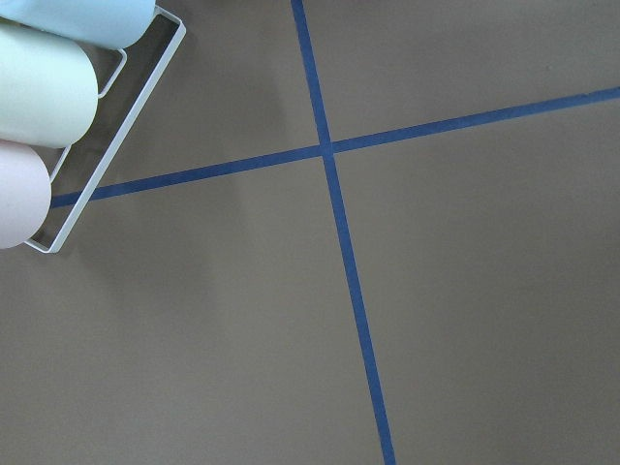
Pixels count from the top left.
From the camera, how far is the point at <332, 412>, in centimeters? around 38.0 centimeters
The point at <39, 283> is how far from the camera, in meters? around 0.375 meters
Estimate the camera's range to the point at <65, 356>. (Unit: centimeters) around 37.6 centimeters
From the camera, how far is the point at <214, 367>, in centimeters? around 37.8 centimeters
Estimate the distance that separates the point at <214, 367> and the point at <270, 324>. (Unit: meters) around 0.060 meters
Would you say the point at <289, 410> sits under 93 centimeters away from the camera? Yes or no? yes
